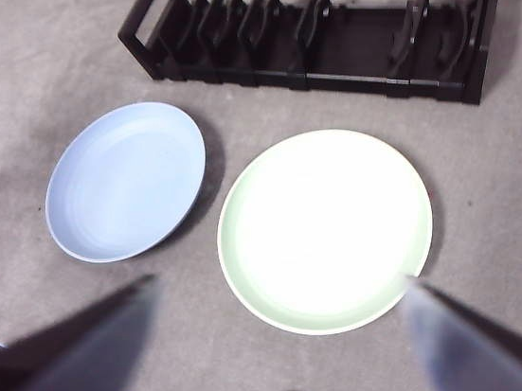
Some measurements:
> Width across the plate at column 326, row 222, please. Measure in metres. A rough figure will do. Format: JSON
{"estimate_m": 0.20}
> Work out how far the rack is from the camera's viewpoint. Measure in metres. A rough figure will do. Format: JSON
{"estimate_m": 0.46}
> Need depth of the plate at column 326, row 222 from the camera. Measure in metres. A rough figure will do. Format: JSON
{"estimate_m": 0.42}
